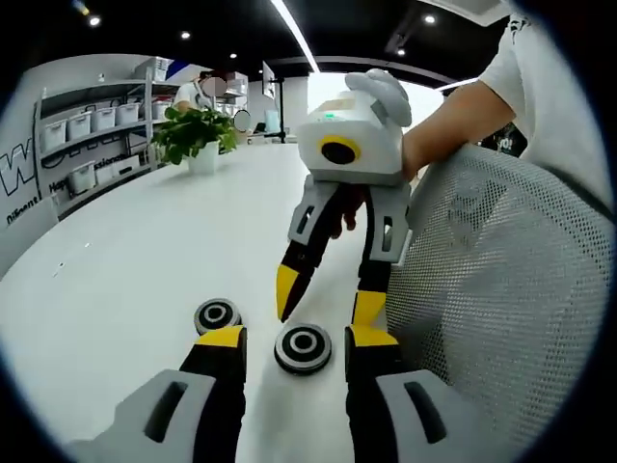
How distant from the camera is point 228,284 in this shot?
8.47 inches

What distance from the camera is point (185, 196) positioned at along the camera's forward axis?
19.27 inches

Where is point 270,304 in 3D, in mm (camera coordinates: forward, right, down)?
(193, -34, 68)

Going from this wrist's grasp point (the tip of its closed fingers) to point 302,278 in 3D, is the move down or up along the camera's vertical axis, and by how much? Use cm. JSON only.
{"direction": "up", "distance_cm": 2.3}

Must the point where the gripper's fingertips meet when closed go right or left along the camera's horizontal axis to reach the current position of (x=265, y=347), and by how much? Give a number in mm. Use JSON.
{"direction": "left", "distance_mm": 36}

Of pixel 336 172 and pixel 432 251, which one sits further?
pixel 432 251

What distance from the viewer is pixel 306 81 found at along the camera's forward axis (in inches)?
179.99

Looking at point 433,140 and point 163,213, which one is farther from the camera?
point 163,213

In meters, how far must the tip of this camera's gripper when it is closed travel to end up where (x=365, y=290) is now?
0.050

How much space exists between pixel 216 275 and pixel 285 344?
0.436 feet

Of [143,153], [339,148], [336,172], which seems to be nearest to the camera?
[339,148]

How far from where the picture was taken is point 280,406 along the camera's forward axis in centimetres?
10.5

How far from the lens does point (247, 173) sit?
690 mm

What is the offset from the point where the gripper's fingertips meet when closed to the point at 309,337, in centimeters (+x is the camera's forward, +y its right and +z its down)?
(2.6, 0.1, 1.9)

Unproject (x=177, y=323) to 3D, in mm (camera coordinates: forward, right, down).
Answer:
(159, -124, 86)

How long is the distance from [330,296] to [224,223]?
0.236m

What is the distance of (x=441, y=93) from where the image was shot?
12.746 feet

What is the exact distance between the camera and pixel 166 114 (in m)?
0.554

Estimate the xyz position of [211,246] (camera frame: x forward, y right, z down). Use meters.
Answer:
(0.280, -0.137, 0.016)

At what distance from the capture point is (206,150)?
2.257ft

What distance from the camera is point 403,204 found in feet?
0.459

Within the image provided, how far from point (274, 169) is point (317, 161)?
2.118 ft

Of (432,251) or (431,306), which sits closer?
(431,306)

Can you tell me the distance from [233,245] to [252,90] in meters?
6.191

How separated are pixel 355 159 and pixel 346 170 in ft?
0.054

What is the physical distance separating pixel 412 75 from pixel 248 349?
6556 millimetres

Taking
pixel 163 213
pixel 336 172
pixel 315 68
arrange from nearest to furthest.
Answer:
pixel 336 172 → pixel 163 213 → pixel 315 68
